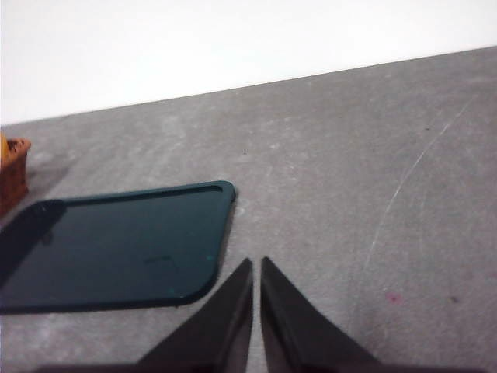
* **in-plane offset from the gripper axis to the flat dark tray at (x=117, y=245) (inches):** left 5.3 and down 4.2
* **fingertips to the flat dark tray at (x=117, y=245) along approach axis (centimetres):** 19.6
